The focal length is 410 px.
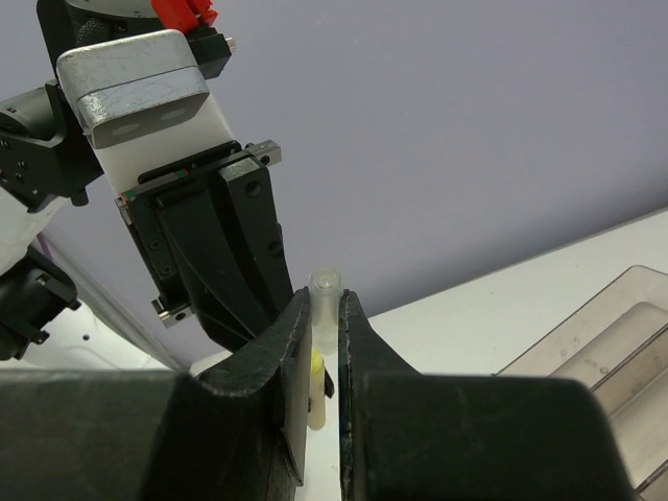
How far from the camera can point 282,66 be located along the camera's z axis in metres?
0.546

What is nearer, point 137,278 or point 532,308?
point 532,308

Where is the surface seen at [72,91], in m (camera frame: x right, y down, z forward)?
(-0.089, -0.052, 0.134)

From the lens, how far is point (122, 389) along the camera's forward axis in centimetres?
3.3

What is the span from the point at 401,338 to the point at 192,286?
1.623 feet

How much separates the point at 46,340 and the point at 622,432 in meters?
0.591

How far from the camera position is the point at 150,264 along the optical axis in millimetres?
198

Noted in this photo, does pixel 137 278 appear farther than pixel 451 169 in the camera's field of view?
Yes

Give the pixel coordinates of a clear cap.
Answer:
(325, 290)

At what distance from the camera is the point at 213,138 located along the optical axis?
0.181 meters

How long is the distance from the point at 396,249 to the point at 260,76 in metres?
0.347

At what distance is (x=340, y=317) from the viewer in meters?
0.112

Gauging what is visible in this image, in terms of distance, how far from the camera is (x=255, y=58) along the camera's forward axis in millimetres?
540

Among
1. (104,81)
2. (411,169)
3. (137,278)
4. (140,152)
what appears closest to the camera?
(104,81)

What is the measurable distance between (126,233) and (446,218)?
530 millimetres

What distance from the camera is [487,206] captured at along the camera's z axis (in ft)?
2.176

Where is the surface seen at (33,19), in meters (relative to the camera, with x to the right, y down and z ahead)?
(-0.381, -0.283, 0.503)

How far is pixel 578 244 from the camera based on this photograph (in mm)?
638
